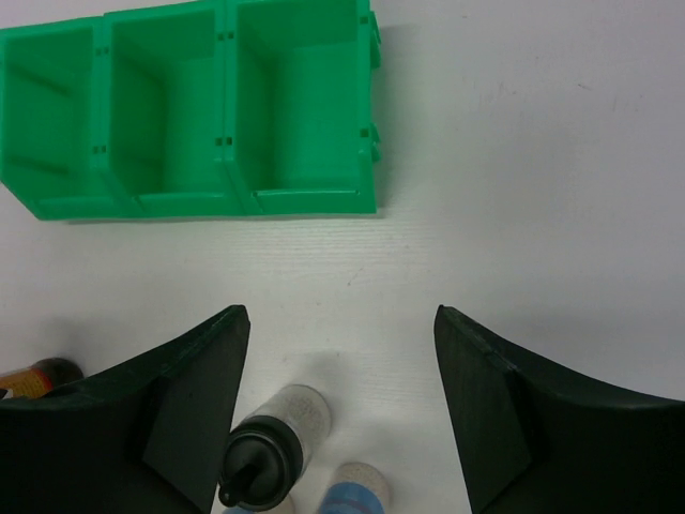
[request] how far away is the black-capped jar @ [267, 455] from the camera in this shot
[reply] 293 mm
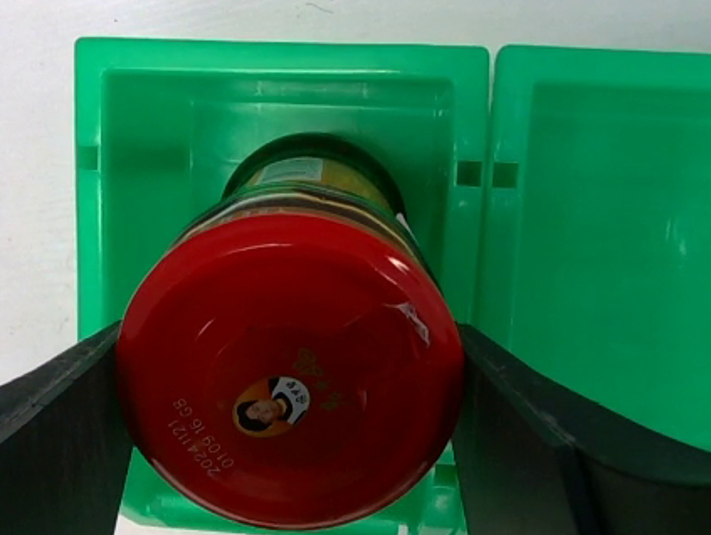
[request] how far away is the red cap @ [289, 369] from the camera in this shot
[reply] 118 mm
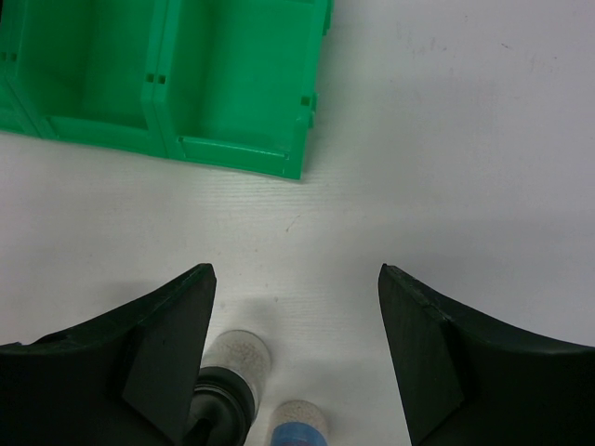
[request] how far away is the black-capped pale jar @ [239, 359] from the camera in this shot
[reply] 299 mm
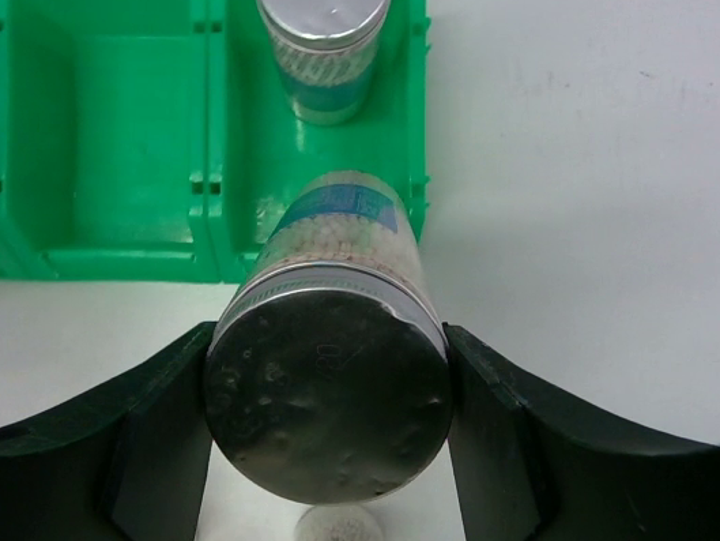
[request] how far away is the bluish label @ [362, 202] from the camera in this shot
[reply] 171 mm
